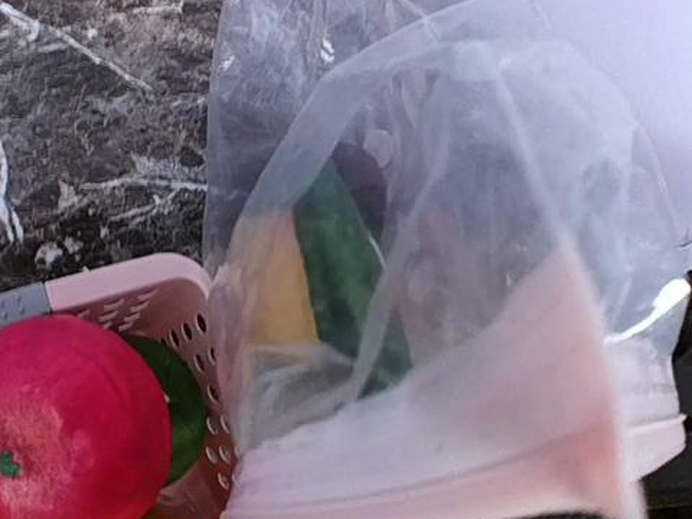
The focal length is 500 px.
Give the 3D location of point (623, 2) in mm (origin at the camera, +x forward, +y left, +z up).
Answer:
(562, -391, 370)

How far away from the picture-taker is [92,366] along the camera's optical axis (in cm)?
12.2

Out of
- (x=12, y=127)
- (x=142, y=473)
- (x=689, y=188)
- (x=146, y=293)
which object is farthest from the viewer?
(x=689, y=188)

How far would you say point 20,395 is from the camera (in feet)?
0.353

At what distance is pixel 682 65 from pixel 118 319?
0.710 meters

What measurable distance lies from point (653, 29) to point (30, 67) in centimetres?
71.4

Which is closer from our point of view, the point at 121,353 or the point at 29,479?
the point at 29,479

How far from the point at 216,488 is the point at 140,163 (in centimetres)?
19.0

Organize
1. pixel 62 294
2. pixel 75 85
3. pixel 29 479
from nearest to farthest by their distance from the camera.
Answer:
pixel 29 479, pixel 62 294, pixel 75 85

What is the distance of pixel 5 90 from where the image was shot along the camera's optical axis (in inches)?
9.22

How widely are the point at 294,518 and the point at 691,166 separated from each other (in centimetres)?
70.3

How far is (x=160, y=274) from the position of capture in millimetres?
180

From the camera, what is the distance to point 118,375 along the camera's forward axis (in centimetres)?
12.8

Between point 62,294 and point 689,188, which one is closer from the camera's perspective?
point 62,294

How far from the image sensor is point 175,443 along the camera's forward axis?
0.604ft

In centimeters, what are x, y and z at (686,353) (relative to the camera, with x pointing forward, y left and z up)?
(10.4, -8.7, -2.3)

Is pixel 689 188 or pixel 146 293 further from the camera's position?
pixel 689 188

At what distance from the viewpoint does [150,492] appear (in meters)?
0.131

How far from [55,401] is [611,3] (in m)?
0.767

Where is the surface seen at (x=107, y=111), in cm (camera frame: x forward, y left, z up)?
(27.4, 14.7, 9.3)

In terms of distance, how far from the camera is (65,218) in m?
0.240

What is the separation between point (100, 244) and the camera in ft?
0.815

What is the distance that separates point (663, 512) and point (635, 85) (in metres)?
0.657
